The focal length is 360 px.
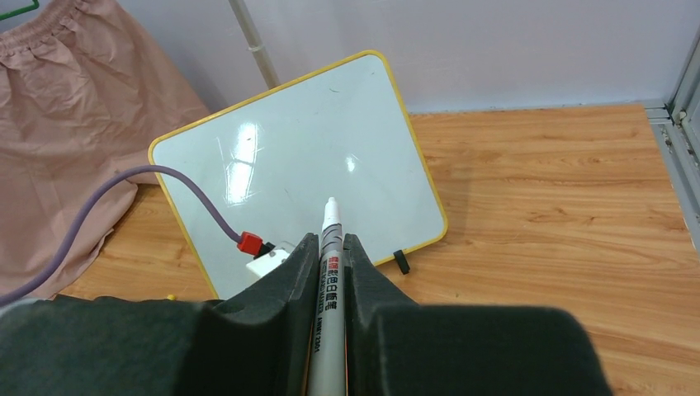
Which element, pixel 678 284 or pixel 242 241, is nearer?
pixel 242 241

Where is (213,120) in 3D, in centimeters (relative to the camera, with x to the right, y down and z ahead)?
(-17.9, -10.2, 47.4)

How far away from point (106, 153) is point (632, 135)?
1.023m

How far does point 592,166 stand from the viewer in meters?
0.552

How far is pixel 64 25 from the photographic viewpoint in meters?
0.673

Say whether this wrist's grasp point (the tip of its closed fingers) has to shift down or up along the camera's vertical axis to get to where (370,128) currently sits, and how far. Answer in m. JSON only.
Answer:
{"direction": "up", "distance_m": 0.111}

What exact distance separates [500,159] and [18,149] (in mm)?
898

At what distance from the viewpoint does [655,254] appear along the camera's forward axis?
434 millimetres

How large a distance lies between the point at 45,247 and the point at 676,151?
1.154 meters

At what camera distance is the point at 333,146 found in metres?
0.480

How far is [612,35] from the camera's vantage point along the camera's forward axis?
0.590 metres

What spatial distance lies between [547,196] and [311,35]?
0.555 m

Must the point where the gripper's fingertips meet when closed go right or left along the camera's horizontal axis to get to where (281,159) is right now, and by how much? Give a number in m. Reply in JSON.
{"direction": "left", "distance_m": 0.082}

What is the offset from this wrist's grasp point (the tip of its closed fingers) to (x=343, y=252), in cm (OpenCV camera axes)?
(0.5, 0.2, -1.3)

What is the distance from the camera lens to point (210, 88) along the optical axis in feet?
3.111

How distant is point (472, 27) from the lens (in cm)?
64.8

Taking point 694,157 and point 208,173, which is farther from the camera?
point 694,157

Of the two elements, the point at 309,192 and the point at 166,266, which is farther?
the point at 166,266

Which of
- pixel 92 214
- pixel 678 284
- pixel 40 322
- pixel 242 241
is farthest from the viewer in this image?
pixel 92 214

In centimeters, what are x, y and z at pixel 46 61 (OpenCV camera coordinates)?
(-56.5, -25.3, 66.1)

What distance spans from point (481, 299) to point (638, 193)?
28.0 cm

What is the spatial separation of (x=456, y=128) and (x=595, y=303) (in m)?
0.402

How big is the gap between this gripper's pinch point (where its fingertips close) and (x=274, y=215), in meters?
0.355

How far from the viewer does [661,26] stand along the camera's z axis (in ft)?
1.847

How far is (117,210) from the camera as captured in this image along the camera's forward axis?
78.9 cm

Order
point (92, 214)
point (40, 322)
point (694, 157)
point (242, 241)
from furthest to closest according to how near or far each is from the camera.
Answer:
point (92, 214) > point (694, 157) > point (242, 241) > point (40, 322)

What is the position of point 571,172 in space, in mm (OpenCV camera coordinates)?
(356, -38, 556)
